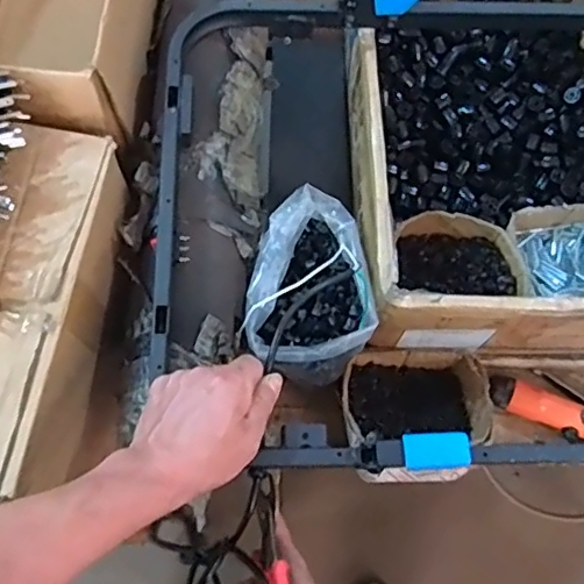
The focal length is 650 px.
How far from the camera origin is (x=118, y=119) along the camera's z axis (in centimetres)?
67.3

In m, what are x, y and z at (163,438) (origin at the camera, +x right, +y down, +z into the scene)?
(-0.099, 0.112, 0.508)

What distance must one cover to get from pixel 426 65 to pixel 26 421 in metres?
0.671

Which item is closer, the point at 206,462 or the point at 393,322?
the point at 206,462

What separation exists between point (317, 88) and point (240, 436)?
0.637 m

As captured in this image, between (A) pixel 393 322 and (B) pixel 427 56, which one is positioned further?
(B) pixel 427 56

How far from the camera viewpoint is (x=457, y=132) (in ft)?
2.861

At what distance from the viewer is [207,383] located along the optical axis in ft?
1.716

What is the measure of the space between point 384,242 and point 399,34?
0.377 metres

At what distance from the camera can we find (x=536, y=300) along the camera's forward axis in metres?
0.661

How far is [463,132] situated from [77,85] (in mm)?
502

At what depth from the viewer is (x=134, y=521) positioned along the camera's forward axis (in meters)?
0.473

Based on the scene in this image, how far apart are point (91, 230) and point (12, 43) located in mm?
517

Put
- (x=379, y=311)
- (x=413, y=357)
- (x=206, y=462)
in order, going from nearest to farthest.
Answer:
(x=206, y=462)
(x=379, y=311)
(x=413, y=357)

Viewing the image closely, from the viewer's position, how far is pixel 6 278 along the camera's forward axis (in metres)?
0.596

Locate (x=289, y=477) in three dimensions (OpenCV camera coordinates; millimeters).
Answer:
(-5, 378, 1347)

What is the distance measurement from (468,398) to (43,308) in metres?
0.490

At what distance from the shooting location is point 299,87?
99.4cm

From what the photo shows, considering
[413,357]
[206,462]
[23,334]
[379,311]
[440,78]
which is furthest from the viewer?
[440,78]

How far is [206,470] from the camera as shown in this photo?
50.2 centimetres

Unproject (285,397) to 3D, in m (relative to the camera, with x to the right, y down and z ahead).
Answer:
(-0.008, 0.136, 0.852)

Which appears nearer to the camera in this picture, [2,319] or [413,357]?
[2,319]

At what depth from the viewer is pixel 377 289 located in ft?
2.180
